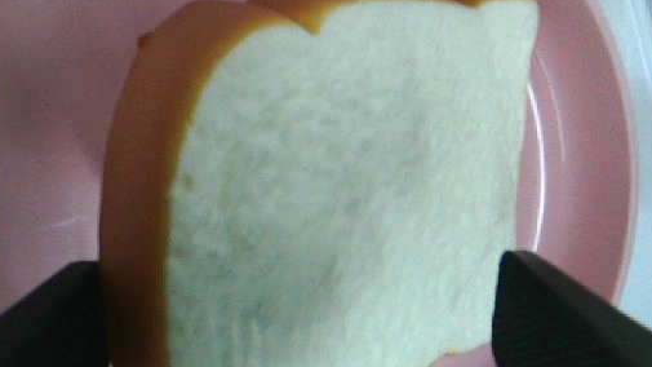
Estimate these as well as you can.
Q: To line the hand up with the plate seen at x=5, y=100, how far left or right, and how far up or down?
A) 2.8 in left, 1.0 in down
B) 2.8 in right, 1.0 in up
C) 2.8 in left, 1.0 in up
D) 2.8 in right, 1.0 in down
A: C) 2.8 in left, 1.0 in up
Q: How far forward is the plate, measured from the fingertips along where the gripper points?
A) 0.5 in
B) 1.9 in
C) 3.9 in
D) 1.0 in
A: B) 1.9 in
